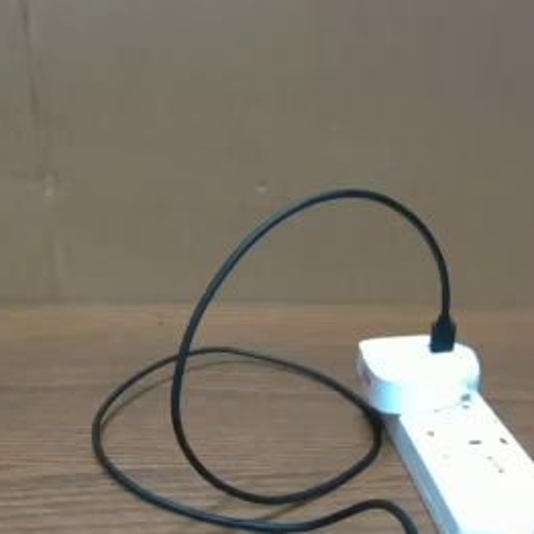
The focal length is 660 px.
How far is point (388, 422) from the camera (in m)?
0.422
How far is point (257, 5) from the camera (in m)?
0.514
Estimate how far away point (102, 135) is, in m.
0.567
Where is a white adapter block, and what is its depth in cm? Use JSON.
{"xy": [498, 508], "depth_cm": 32.9}
